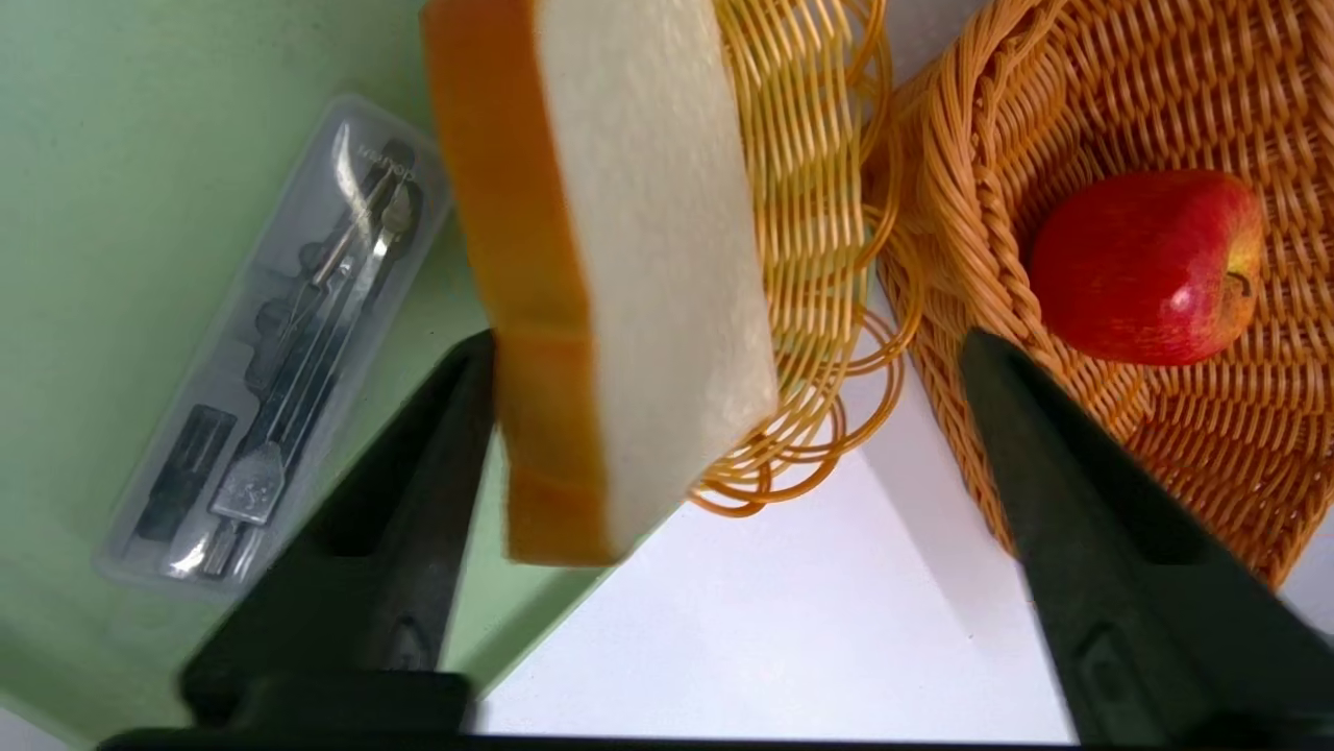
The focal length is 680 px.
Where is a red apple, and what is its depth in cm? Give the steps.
Position in the image: (1142, 265)
Edges: (1145, 170), (1145, 365)
Apparent size = 365 - 170 = 195 px
Actual size ≈ 7.4 cm
Depth = focal length * actual size / apparent size = 680 * 7.4 / 195 = 25.8 cm
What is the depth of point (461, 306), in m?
0.193
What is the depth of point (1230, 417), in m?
0.344
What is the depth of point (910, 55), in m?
0.259
